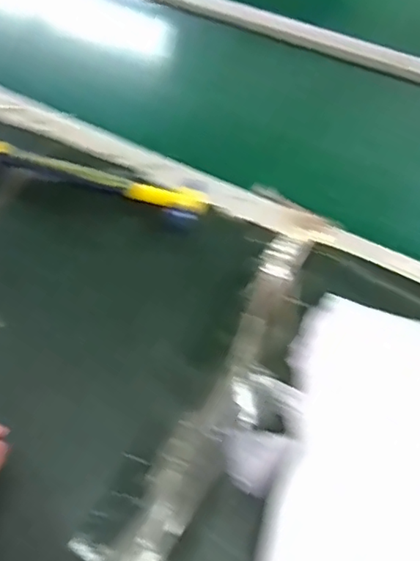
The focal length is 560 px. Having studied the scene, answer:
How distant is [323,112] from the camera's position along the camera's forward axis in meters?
1.183

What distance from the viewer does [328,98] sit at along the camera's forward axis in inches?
45.99

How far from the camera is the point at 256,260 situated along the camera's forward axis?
1.840 ft

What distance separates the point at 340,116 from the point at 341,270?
708 millimetres

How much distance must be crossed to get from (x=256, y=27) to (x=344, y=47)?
6.63 inches

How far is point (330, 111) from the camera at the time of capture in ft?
3.856

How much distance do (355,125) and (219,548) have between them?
95.5 centimetres

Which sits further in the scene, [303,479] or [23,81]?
[23,81]

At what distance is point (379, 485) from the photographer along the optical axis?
42.1 centimetres

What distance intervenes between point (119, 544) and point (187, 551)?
0.049 metres

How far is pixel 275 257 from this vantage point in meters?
0.562

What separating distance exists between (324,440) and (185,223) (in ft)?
0.819

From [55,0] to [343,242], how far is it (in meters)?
1.685

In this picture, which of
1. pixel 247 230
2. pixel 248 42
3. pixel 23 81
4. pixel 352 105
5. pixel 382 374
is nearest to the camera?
pixel 382 374

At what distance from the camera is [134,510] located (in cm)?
43.2

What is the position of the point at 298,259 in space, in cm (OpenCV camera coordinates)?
(8.5, -2.2, 56.2)

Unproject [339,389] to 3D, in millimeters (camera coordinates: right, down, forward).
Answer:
(98, 82, 452)

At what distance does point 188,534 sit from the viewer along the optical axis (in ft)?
1.392

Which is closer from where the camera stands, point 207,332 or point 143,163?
point 207,332

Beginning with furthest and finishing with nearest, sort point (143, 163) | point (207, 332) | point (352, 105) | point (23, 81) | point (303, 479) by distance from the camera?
1. point (23, 81)
2. point (352, 105)
3. point (143, 163)
4. point (207, 332)
5. point (303, 479)

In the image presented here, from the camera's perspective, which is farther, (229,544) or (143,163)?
(143,163)

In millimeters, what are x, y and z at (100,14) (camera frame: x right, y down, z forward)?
(-380, -928, 1861)

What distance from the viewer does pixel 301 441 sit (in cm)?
43.0
